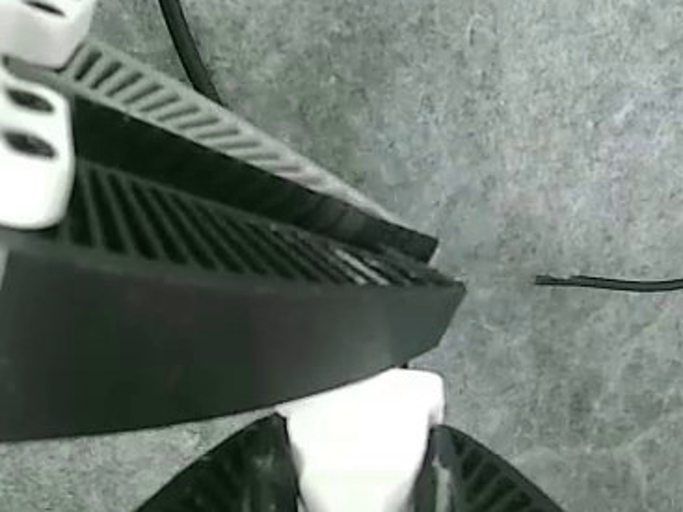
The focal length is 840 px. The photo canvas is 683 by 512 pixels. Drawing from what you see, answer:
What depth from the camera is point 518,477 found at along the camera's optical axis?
116 mm

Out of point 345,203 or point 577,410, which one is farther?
point 577,410

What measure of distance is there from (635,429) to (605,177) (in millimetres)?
88

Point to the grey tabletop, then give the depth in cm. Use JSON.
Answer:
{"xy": [644, 103], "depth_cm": 28.0}

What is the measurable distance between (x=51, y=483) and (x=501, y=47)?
0.196 m

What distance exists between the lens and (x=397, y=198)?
27.1cm

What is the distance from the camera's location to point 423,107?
274 millimetres

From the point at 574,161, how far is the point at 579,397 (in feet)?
0.260

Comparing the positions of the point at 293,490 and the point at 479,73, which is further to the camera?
the point at 479,73

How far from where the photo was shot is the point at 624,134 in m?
0.278

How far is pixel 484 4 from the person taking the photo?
27.7 centimetres

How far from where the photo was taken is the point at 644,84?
280 mm

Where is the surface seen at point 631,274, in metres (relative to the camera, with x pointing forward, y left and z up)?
(0.281, -0.098, -0.006)

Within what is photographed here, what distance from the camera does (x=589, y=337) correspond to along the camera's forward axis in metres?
0.280

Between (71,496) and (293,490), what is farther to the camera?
(71,496)

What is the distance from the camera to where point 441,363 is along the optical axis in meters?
0.270

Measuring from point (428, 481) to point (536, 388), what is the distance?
0.163 metres

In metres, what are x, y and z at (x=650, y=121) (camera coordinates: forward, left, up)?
(0.280, -0.103, 0.045)
